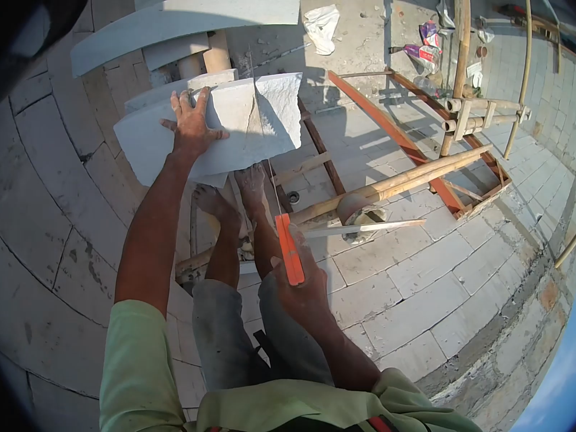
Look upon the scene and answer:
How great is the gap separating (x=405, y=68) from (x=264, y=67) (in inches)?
83.39

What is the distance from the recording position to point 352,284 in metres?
1.057

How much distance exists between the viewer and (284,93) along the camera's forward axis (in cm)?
42.9

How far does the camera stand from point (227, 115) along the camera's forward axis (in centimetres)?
41.4

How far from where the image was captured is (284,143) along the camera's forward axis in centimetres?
52.7

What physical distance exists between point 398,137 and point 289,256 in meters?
1.595

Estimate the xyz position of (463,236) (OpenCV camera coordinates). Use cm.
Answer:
(111.5, 13.3, 107.6)

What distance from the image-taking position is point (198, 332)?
42.2 centimetres

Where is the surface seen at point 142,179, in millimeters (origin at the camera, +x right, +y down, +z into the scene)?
(-387, -95, 485)

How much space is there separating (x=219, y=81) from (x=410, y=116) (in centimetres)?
278.9

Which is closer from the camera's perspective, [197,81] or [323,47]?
[197,81]

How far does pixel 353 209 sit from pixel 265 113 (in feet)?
2.207

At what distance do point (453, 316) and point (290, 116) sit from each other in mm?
1141

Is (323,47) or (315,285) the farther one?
(323,47)

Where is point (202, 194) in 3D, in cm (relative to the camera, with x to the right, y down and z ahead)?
(-29.6, -7.4, 71.8)

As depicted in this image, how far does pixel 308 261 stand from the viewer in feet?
0.990

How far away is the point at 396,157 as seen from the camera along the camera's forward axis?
68.37 inches

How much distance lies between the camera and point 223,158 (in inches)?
18.96

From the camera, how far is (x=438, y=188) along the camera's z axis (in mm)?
1289

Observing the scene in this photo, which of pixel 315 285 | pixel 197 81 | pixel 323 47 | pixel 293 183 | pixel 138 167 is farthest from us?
pixel 323 47

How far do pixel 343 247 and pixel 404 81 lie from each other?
222.3 centimetres

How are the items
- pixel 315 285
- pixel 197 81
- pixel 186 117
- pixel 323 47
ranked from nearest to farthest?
pixel 315 285, pixel 186 117, pixel 197 81, pixel 323 47
